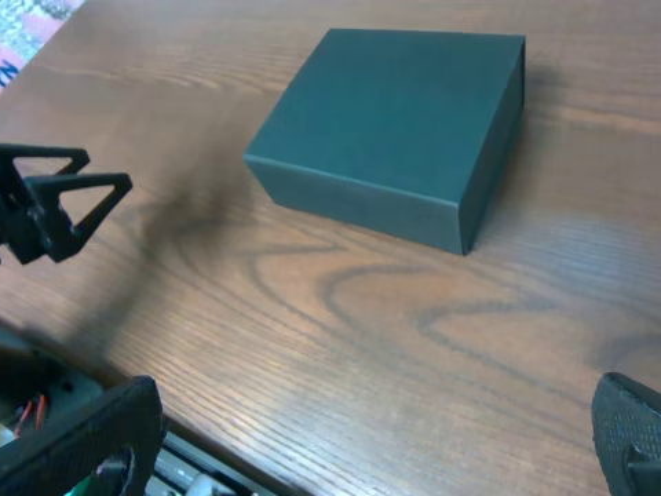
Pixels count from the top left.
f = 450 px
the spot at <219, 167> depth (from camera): 54.9 cm
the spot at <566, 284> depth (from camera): 33.7 cm
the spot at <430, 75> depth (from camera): 37.6 cm
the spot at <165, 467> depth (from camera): 36.5 cm
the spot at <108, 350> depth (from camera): 47.7 cm
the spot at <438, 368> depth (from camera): 34.5 cm
